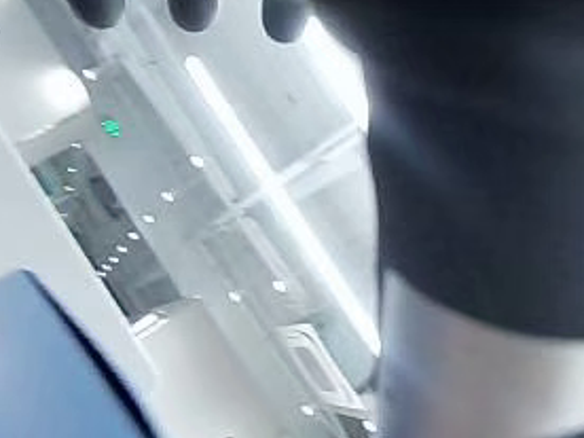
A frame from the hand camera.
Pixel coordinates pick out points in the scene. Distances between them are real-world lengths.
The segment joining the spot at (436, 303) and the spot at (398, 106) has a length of two centimetres.
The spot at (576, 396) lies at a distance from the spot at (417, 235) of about two centimetres.
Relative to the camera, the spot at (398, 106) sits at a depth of five centimetres.
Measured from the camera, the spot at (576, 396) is six centimetres away.
